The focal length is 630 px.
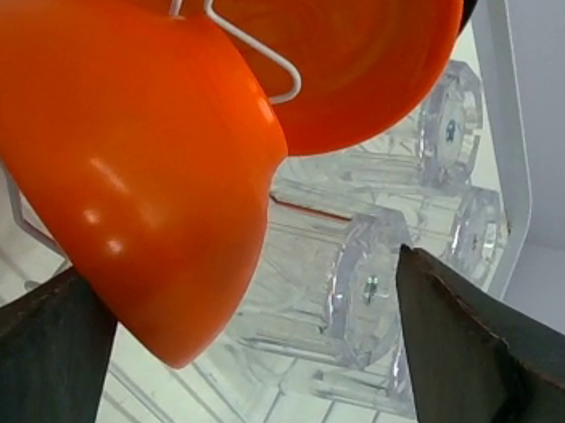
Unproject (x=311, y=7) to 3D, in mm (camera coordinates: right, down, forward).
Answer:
(10, -68, 207)

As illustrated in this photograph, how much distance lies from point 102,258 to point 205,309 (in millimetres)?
26

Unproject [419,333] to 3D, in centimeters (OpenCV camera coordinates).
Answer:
(2.8, 2.5, 12.8)

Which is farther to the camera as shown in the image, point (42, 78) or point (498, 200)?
point (498, 200)

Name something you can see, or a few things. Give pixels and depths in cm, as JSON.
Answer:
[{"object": "orange bowl", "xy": [116, 142], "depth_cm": 10.8}]

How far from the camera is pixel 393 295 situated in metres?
0.259

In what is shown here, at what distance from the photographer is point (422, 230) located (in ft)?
1.117

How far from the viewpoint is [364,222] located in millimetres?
235

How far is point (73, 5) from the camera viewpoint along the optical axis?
0.119 metres

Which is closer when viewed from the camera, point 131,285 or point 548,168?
point 131,285

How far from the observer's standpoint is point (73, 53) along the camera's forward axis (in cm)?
11.2

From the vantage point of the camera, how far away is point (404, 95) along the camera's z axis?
0.693 feet

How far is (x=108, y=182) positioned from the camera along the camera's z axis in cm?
10.5

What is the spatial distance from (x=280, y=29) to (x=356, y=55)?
2.8 cm

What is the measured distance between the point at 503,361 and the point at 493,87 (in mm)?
302

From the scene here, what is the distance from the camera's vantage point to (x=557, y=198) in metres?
0.746

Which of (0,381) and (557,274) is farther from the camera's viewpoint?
(557,274)

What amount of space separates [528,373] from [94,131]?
7.7 centimetres
